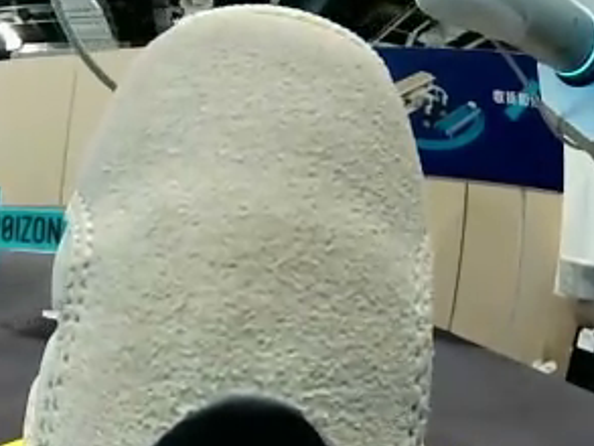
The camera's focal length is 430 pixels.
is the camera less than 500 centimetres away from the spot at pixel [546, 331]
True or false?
true
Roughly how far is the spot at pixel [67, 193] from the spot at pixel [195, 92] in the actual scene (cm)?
252.2 centimetres
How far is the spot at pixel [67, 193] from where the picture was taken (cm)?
222.2 centimetres
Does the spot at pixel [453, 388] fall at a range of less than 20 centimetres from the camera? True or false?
false
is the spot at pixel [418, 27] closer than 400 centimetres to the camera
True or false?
false
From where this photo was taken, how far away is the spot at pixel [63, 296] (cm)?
5.4 centimetres
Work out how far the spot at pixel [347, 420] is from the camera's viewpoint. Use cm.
5.4 centimetres
